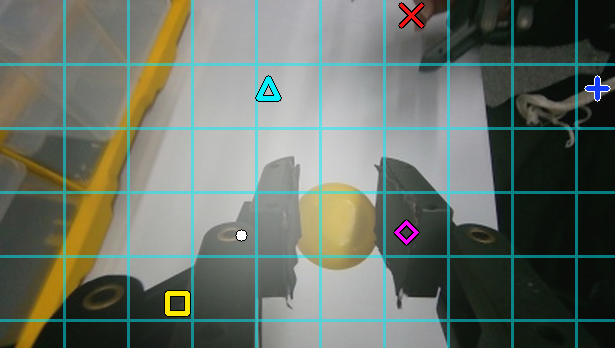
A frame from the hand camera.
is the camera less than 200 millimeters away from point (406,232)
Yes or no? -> Yes
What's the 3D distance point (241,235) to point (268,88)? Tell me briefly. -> It comes to 281 millimeters.
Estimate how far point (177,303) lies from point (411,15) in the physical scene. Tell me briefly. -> Roughly 395 millimeters in a straight line.
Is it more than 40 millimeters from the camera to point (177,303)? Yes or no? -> Yes
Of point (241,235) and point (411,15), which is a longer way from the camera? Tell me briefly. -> Point (411,15) is further.
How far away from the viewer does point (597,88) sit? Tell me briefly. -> Estimated at 310 millimeters.
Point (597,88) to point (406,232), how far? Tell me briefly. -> About 368 millimeters, straight-line.
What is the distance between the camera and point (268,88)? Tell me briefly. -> Approximately 330 millimeters.
